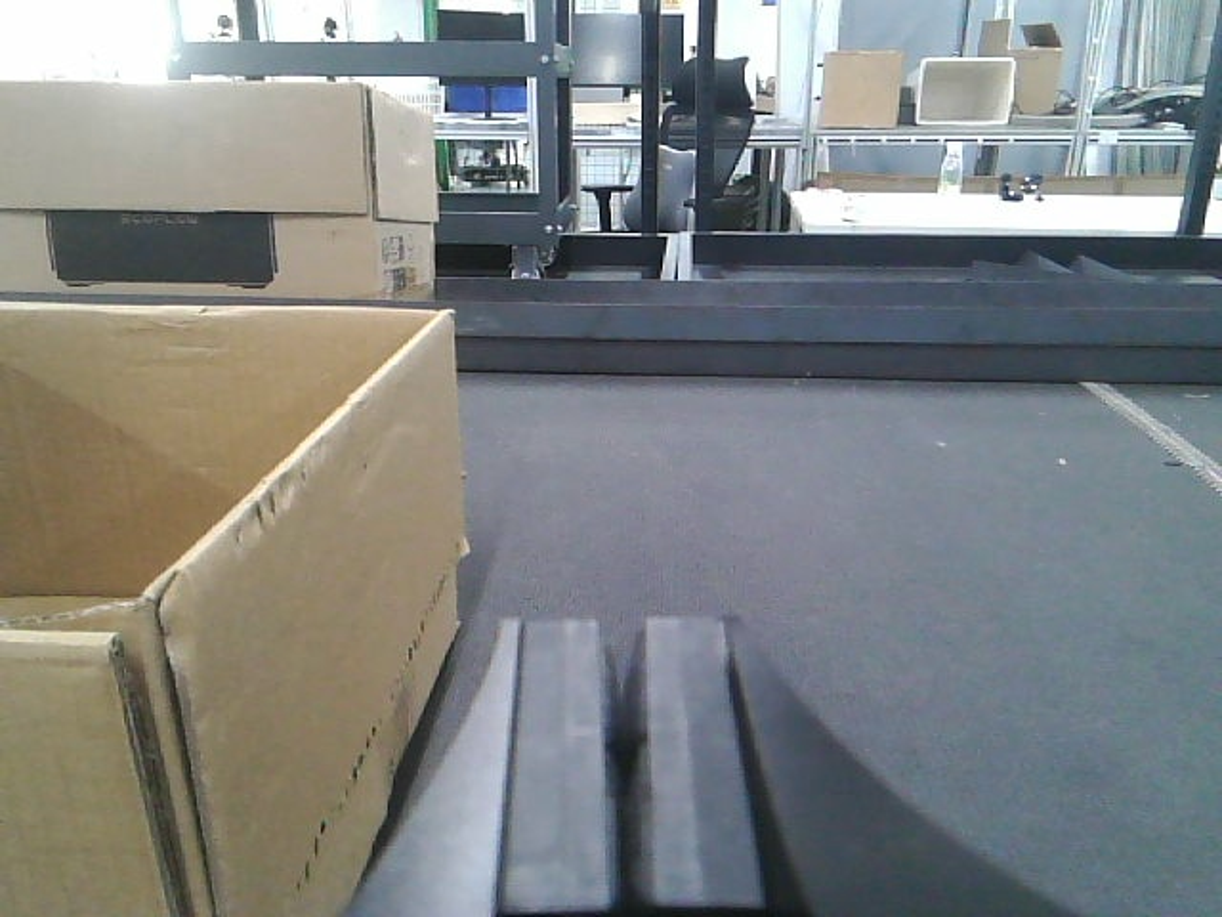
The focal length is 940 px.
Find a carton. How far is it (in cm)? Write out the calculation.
Location: (235, 190)
Edges: (218, 83), (218, 293)
Span in the image = 293 - 83 = 210 px
Real span ≈ 23.6 cm
Depth = focal length · real span / span in the image = 940 · 23.6 / 210 = 105.6 cm
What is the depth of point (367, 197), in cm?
108.5
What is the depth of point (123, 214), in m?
1.098
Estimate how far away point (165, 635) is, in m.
0.230
